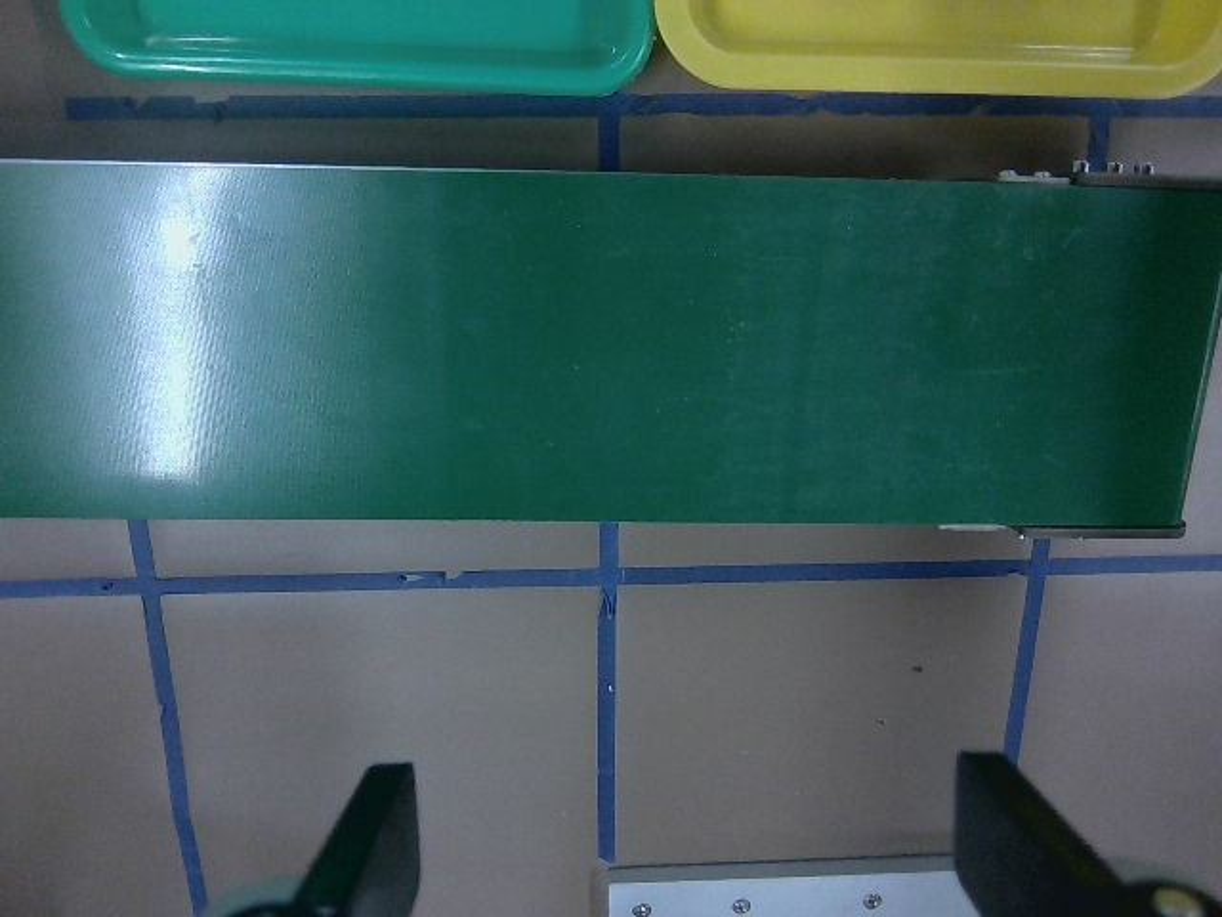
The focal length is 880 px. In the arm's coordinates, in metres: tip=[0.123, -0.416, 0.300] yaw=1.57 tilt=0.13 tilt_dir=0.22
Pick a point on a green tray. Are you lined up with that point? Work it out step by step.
Green tray: at (493, 46)
Going straight down, the gripper lands at: (628, 476)
Gap right in the image ≈ -0.056 m
Gap up in the image ≈ 0.188 m
Image right, in the arm's axes = (cos(yaw), sin(yaw)) = (cos(1.57), sin(1.57)) = (0.001, 1.000)
Image up, in the arm's axes = (-sin(yaw), cos(yaw)) = (-1.000, 0.001)
Move = gap right · image right + gap up · image up = -0.056 · (0.001, 1.000) + 0.188 · (-1.000, 0.001) = (-0.188, -0.056) m
New position = tip + move = (0.123, -0.416) + (-0.188, -0.056) = (-0.065, -0.472) m
Distance to move = √((-0.188)² + (-0.056)²) = 0.196 m
Lined up (within 0.02 m)? 0.196 ≥ 0.02, so no
